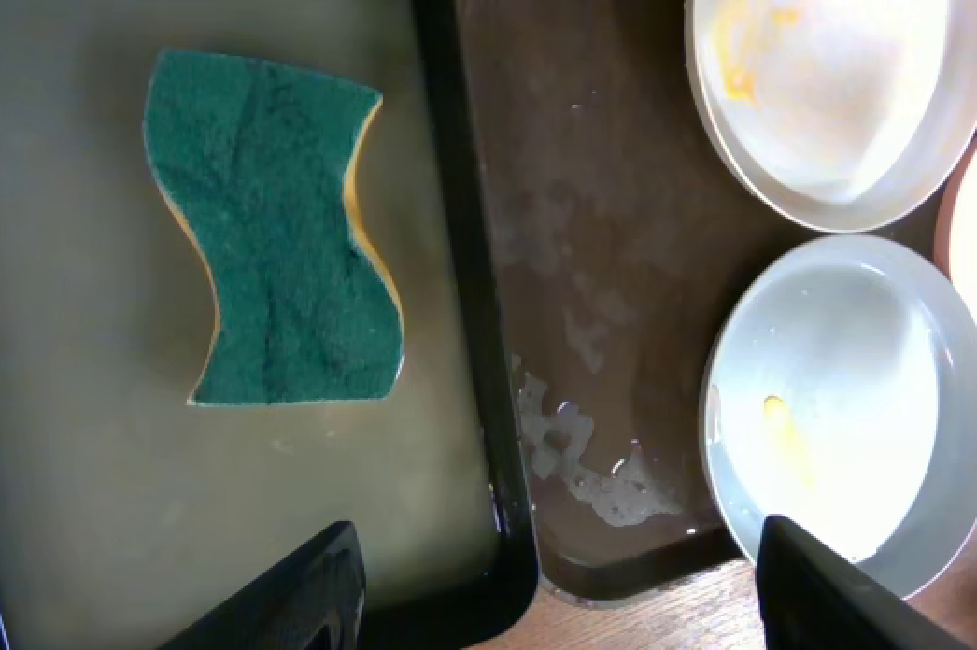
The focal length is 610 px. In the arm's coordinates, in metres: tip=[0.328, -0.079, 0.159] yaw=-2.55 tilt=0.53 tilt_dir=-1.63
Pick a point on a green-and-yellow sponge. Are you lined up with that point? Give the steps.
Green-and-yellow sponge: pixel (253, 122)
Going straight down, the gripper lands at: (427, 401)
Error right in the picture ≈ -0.060 m
Error up in the picture ≈ 0.098 m
Picture right, in the arm's axes = (cos(yaw), sin(yaw)) = (cos(-2.55), sin(-2.55)) = (-0.830, -0.558)
Picture up, in the arm's axes = (-sin(yaw), cos(yaw)) = (0.558, -0.830)
Move = error right × picture right + error up × picture up = -0.060 × (-0.830, -0.558) + 0.098 × (0.558, -0.830) = (0.104, -0.048) m
Goal = tip + move = (0.328, -0.079) + (0.104, -0.048) = (0.432, -0.127) m
Length of the move = √(0.104² + (-0.048)²) = 0.115 m
Lined up (within 0.02 m)? 0.115 ≥ 0.02, so no
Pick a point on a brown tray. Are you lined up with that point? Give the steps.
Brown tray: pixel (634, 240)
Going straight down, the gripper lands at: (427, 401)
Error right in the picture ≈ 0.095 m
Error up in the picture ≈ 0.071 m
Picture right, in the arm's axes = (cos(yaw), sin(yaw)) = (cos(-2.55), sin(-2.55)) = (-0.830, -0.558)
Picture up, in the arm's axes = (-sin(yaw), cos(yaw)) = (0.558, -0.830)
Move = error right × picture right + error up × picture up = 0.095 × (-0.830, -0.558) + 0.071 × (0.558, -0.830) = (-0.039, -0.112) m
Goal = tip + move = (0.328, -0.079) + (-0.039, -0.112) = (0.289, -0.191) m
Length of the move = √((-0.039)² + (-0.112)²) = 0.119 m
Lined up (within 0.02 m)? 0.119 ≥ 0.02, so no
